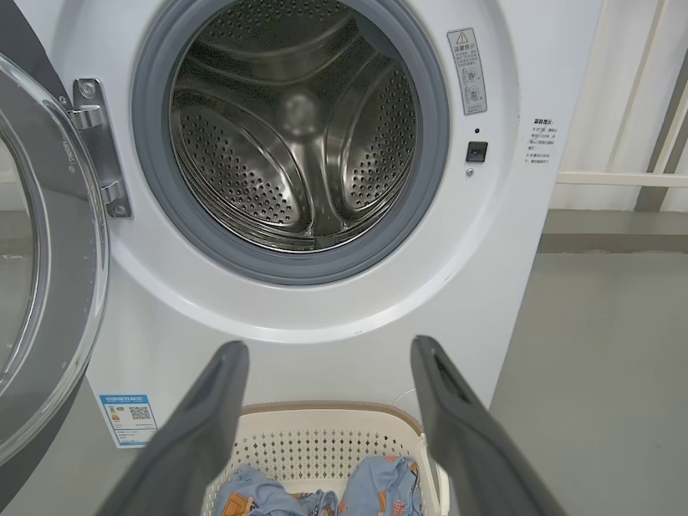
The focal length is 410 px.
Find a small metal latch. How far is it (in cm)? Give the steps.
Position in the image: (91, 121)
Endpoints: (79, 78), (113, 216)
Span in pixels = sqrt((113 - 79)**2 + (216 - 78)**2) = 142 px
Real span ~ 13.2 cm
Depth = focal length * real span / span in pixels = 410 * 13.2 / 142 = 38.1 cm
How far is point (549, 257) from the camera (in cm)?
127.9
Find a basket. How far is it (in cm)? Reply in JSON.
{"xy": [306, 441], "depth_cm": 55.9}
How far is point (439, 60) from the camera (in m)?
0.393
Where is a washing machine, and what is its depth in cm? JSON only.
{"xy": [254, 155], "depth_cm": 72.0}
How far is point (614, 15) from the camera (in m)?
1.125
